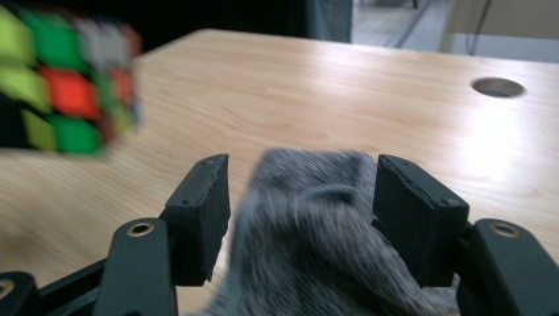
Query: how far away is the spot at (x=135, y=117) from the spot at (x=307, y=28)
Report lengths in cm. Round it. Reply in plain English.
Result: About 145 cm apart.
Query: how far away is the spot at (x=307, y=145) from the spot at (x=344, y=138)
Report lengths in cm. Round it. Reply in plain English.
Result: About 4 cm apart.
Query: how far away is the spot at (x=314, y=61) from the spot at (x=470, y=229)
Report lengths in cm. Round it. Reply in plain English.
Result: About 39 cm apart.
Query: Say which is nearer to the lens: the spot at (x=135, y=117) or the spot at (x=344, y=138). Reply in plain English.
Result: The spot at (x=135, y=117) is the nearer one.
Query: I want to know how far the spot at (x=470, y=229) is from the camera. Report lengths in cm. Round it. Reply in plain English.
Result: About 7 cm.
